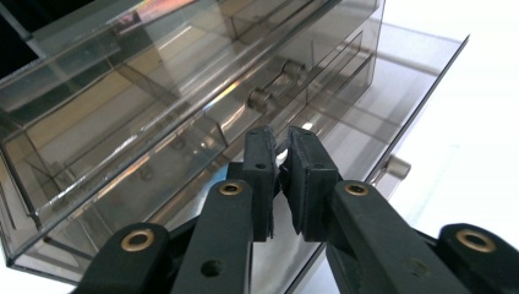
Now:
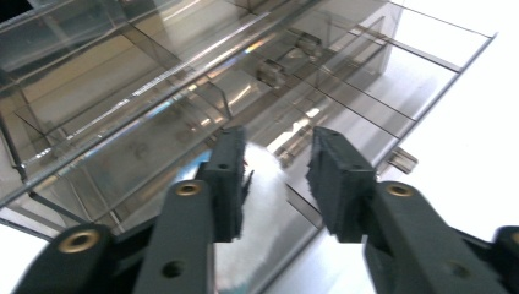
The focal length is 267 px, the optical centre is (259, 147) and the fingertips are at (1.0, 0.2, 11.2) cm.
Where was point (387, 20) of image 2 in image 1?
[366, 33]
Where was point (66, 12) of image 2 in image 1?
[65, 53]
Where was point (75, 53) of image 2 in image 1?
[77, 94]
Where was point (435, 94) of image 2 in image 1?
[420, 99]
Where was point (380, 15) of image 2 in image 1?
[360, 30]
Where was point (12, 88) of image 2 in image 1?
[19, 134]
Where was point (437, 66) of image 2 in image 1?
[420, 72]
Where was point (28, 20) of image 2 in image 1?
[33, 69]
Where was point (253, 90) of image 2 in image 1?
[246, 117]
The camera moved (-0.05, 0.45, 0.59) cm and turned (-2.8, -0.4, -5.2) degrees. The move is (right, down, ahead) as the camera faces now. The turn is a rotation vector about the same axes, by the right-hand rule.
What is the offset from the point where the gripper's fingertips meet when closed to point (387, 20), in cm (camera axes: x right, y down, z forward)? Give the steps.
Same point in image 1: (366, 33)
Lens distortion: small
With the camera's turn undone = (366, 33) rotated by (2.8, 0.4, 5.2) degrees = (381, 27)
Disparity in y = 27 - 20 = 7 px, too small to triangulate
Depth ≈ 18.1 cm
Right of the camera ≈ 8.8 cm
Down from the camera ≈ -8.7 cm
Offset = (right, down, depth) - fingertips = (8.8, -8.7, 18.1) - (1.0, 0.2, 11.2) = (7.8, -8.9, 6.9) cm
Would closing now pinch that exact spot? no
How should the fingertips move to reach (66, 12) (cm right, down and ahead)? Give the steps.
Same point in image 1: (65, 53)
Lens distortion: small
With the camera's turn undone = (65, 53) rotated by (2.8, 0.4, 5.2) degrees = (74, 21)
Disparity in y = 21 - 12 = 9 px, too small to triangulate
Depth ≈ 16.0 cm
Right of the camera ≈ -11.7 cm
Down from the camera ≈ -8.2 cm
Offset = (right, down, depth) - fingertips = (-11.7, -8.2, 16.0) - (1.0, 0.2, 11.2) = (-12.7, -8.4, 4.8) cm
Would closing now pinch that exact spot? no
